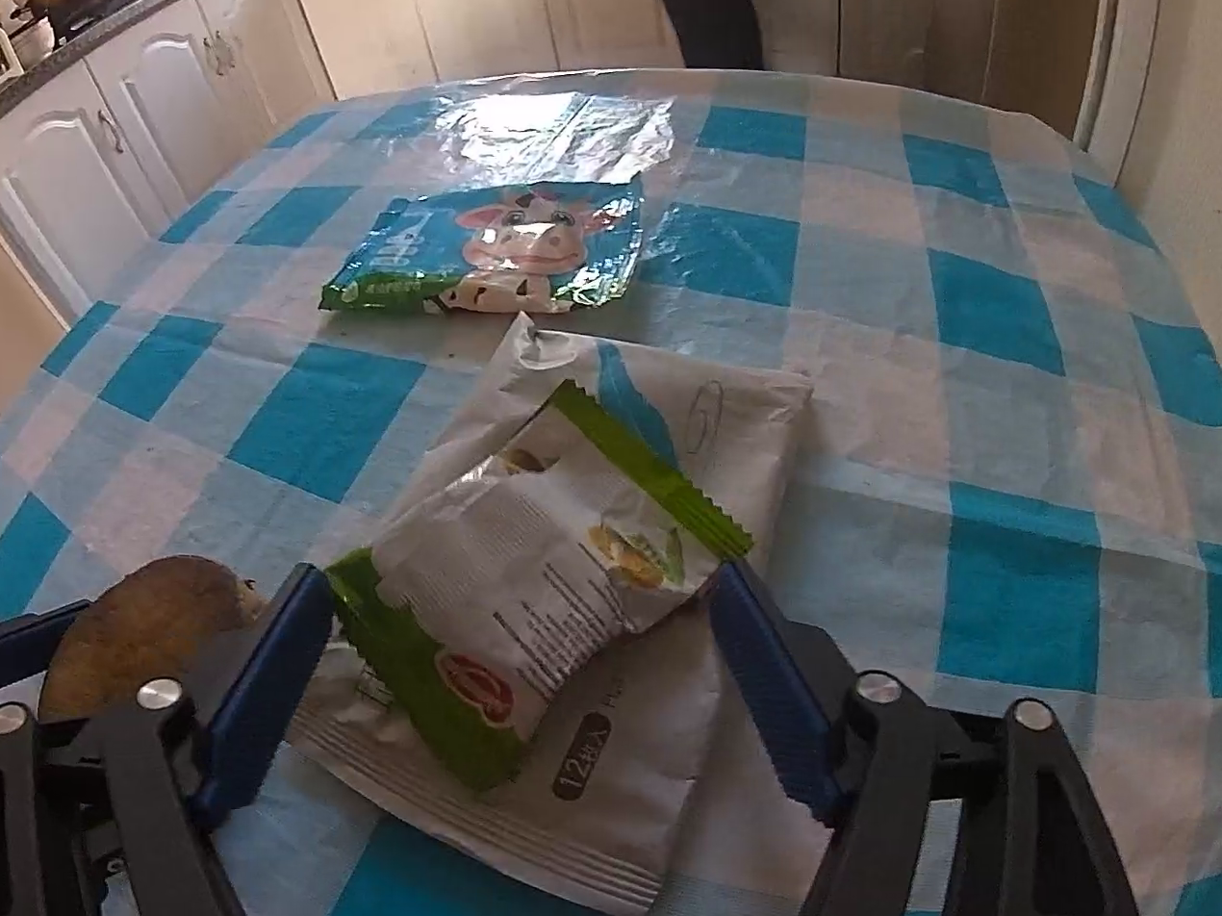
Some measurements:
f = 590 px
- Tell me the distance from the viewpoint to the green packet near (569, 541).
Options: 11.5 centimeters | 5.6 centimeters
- 11.5 centimeters
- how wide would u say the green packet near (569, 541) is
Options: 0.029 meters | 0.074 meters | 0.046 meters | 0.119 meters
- 0.046 meters
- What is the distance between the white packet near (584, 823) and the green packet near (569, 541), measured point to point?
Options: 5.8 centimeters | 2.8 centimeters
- 5.8 centimeters
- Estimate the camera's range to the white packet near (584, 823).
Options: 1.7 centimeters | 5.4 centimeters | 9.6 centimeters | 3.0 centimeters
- 9.6 centimeters
